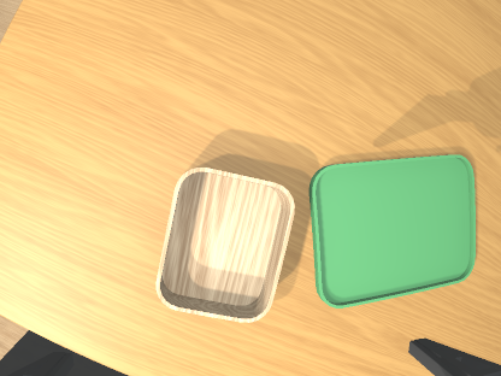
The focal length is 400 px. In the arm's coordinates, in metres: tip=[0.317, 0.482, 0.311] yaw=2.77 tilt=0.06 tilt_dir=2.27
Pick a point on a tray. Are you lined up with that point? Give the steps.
Tray: at (224, 245)
Going straight down, the gripper lands at: (206, 233)
Error right in the picture ≈ 0.016 m
Error up in the picture ≈ -0.010 m
Picture right, in the arm's axes = (cos(yaw), sin(yaw)) = (cos(2.77), sin(2.77)) = (-0.932, 0.363)
Picture up, in the arm's axes = (-sin(yaw), cos(yaw)) = (-0.363, -0.932)
Move = error right × picture right + error up × picture up = 0.016 × (-0.932, 0.363) + (-0.010) × (-0.363, -0.932) = (-0.011, 0.015) m
Target = tip + move = (0.317, 0.482) + (-0.011, 0.015) = (0.306, 0.497) m
Distance to move = √((-0.011)² + 0.015²) = 0.019 m
Lined up (within 0.02 m)? 0.019 < 0.02, so yes
